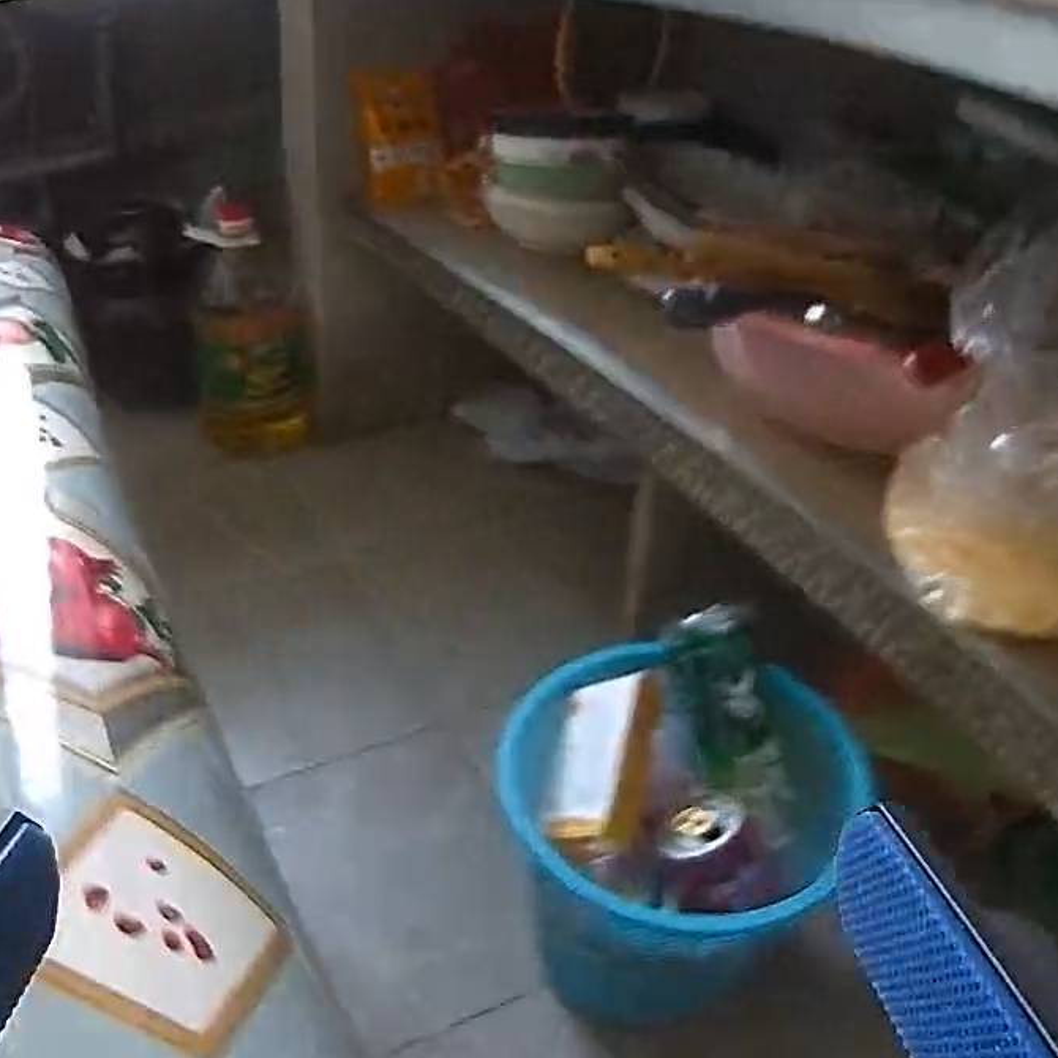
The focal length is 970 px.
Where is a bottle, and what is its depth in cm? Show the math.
Location: (253, 354)
Endpoints: (192, 325), (301, 315)
Span in the image = √((301 - 192)² + (325 - 315)²) = 109 px
Actual span ≈ 14.6 cm
Distance from the camera = focal length × actual span / span in the image = 970 × 14.6 / 109 = 129.9 cm
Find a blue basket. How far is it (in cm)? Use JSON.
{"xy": [630, 967], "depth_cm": 58.3}
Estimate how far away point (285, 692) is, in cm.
96.3
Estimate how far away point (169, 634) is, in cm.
36.9
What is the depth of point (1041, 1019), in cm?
6.7
